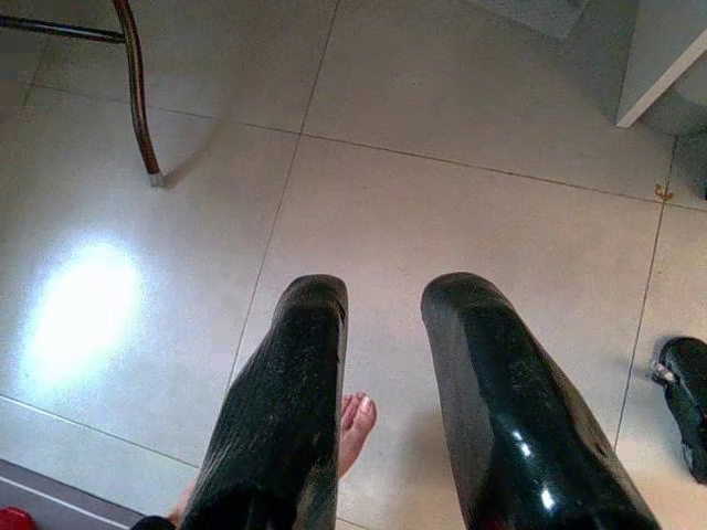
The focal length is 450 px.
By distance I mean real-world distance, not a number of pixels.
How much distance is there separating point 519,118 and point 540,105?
3.7cm

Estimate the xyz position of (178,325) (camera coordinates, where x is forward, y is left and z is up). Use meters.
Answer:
(0.735, 0.296, -0.102)

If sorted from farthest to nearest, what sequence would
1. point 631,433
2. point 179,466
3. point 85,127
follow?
point 85,127 → point 179,466 → point 631,433

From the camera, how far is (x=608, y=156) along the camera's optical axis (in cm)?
65.1

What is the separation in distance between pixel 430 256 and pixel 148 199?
0.497 m

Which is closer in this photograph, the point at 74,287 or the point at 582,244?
the point at 582,244

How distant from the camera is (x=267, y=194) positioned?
73.5cm

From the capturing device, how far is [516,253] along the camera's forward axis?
653 millimetres

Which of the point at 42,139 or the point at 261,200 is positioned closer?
the point at 261,200

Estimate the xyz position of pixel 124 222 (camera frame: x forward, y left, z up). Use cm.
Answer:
(78.0, 41.0, 7.2)

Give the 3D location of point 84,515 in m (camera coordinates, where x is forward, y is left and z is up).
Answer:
(0.710, 0.439, -0.405)

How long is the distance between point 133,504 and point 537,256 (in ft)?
2.428

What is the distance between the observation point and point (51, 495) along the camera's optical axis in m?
0.726

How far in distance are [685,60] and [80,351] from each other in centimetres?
95.5

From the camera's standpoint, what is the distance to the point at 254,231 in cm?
73.1

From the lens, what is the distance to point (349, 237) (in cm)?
70.1

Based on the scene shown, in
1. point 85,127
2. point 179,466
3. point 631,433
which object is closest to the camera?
point 631,433

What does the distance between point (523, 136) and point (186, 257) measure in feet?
1.882

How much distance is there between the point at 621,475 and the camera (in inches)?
2.38

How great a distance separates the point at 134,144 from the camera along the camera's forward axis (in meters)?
0.804

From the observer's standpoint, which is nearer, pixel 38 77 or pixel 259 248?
pixel 259 248

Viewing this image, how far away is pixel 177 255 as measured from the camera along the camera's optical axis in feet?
2.465

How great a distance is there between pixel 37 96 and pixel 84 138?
0.160m
